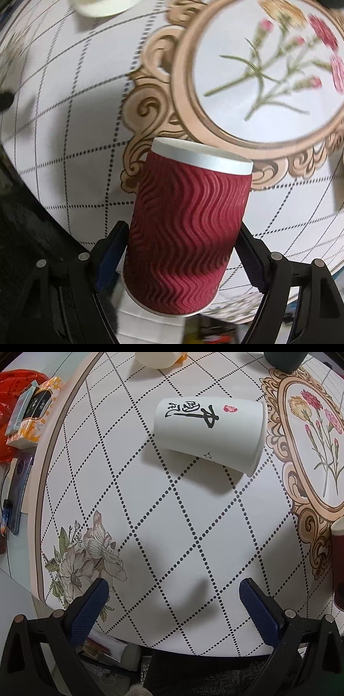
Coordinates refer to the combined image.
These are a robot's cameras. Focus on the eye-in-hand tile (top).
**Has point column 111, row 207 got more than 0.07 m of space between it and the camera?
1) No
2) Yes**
2

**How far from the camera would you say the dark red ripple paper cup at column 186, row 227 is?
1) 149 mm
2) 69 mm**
2

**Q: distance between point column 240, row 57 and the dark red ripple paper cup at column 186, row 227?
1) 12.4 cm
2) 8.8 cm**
1

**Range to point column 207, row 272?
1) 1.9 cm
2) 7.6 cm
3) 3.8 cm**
2

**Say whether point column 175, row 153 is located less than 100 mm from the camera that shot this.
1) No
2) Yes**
2

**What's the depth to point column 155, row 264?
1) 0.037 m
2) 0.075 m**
2

